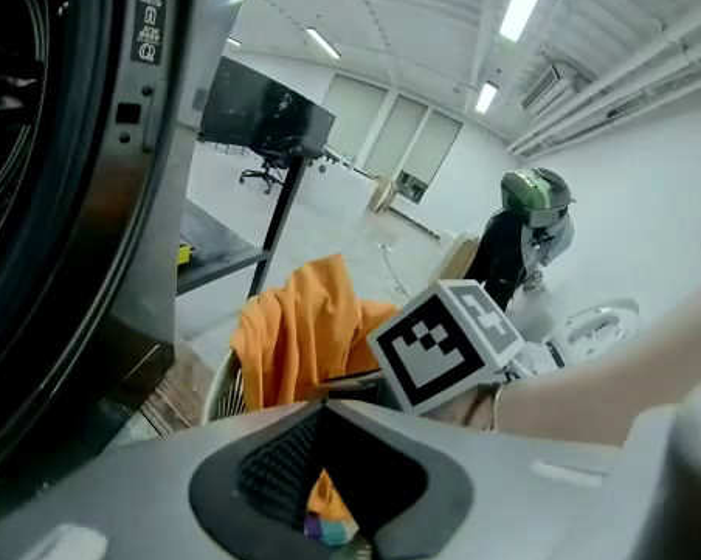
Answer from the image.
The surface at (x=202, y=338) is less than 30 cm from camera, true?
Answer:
No.
